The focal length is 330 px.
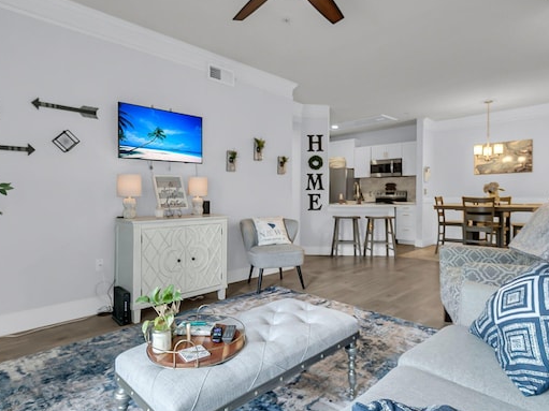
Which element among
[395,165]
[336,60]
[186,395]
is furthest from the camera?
[395,165]

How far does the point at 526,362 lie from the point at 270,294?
8.66 feet

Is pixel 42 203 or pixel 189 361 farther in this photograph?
pixel 42 203

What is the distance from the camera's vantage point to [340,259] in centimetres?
557

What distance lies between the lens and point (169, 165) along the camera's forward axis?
11.3 feet

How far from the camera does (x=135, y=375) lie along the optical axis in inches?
47.6

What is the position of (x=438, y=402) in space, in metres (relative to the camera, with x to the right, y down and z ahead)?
(0.50, 0.61, 1.04)

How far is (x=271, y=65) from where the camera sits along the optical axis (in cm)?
416

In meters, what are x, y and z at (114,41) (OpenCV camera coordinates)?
(-1.52, -1.55, 3.04)

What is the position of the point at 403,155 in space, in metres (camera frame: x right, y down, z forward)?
(2.89, -1.14, 7.57)

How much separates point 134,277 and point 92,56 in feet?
6.65

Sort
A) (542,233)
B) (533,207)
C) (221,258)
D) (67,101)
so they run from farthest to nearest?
(533,207) > (221,258) > (67,101) > (542,233)

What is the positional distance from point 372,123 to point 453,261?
17.5 ft

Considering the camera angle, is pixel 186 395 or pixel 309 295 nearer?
pixel 186 395

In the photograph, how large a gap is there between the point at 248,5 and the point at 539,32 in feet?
10.2

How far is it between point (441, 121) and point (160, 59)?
6.29 m

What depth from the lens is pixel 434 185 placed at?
24.8ft

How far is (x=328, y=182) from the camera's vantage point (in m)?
6.07

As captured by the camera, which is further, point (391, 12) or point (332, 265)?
point (332, 265)

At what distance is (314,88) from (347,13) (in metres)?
2.05

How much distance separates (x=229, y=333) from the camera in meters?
1.47

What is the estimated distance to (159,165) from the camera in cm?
338

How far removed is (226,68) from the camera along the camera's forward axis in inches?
155
